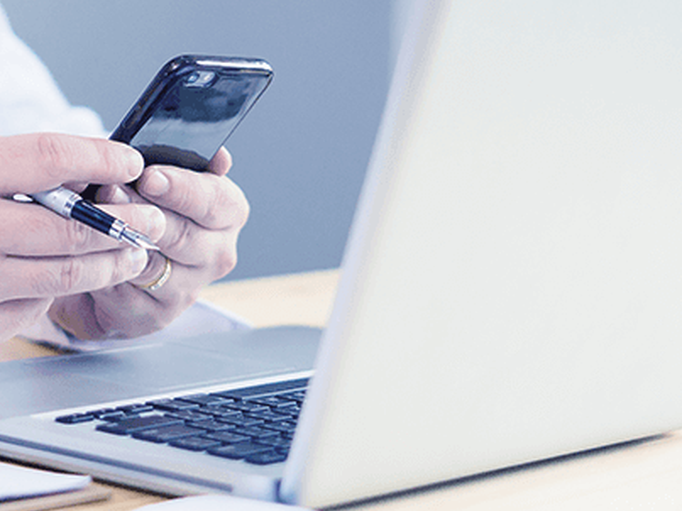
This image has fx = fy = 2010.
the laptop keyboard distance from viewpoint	77.5 centimeters
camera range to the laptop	68.2 centimeters
